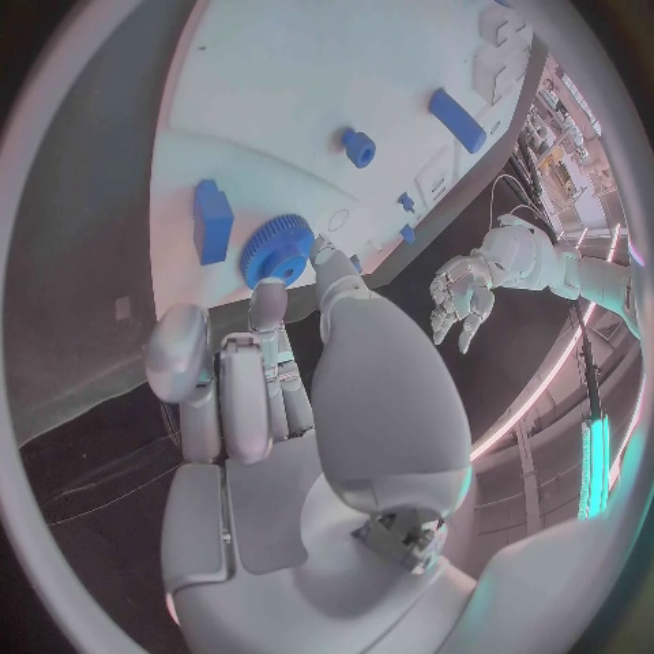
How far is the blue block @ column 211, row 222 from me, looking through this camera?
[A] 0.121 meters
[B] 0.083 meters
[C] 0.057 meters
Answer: C
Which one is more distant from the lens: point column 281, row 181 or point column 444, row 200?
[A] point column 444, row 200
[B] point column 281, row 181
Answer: A
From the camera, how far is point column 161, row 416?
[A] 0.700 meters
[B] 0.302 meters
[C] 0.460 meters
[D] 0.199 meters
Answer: C
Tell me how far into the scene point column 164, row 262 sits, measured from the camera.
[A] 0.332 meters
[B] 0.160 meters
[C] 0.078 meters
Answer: C
